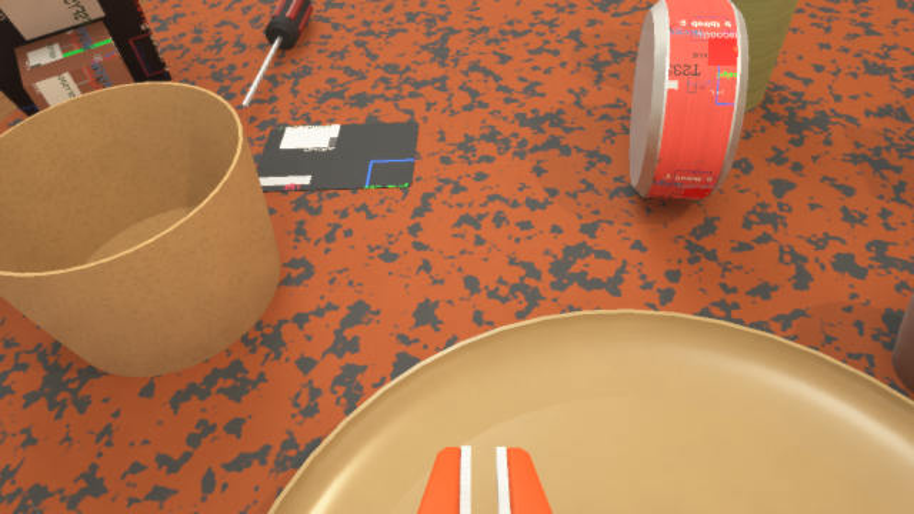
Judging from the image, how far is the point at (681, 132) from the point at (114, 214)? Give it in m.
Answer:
0.26 m
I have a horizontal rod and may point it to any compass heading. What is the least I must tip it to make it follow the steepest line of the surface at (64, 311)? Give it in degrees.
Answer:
86 deg
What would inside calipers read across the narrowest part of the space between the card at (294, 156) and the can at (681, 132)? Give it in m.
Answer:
0.11 m
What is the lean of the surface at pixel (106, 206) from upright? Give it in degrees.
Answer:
6 deg
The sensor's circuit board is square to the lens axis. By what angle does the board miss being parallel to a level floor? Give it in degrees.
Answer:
42 deg
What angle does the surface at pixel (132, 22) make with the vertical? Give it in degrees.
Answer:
36 deg
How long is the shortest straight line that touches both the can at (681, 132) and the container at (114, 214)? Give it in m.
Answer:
0.16 m
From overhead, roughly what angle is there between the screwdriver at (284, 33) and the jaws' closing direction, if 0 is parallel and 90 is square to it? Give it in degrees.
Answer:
86 deg
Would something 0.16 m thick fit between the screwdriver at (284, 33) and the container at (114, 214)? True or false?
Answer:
False
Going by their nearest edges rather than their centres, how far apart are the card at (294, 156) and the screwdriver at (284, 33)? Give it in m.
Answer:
0.02 m
